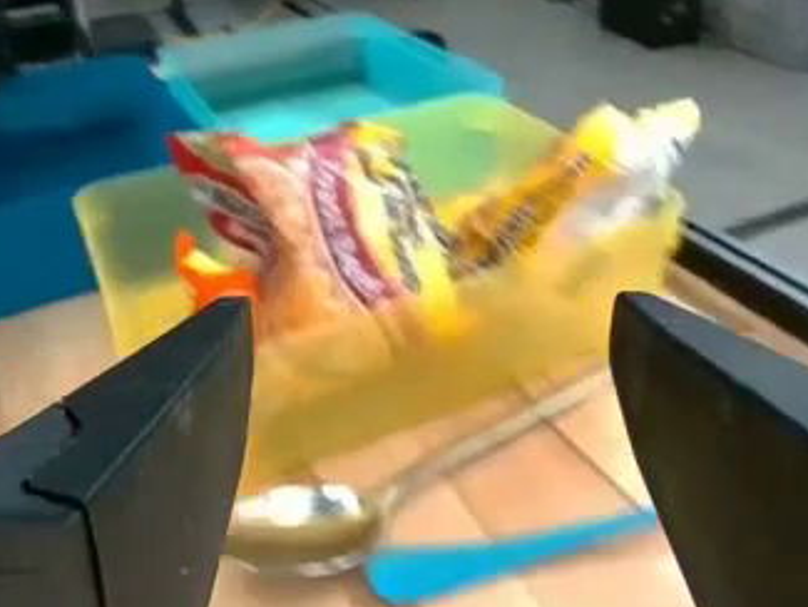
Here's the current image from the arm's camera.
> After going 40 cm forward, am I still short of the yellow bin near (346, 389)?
No
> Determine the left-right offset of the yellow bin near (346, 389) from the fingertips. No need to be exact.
2 cm left
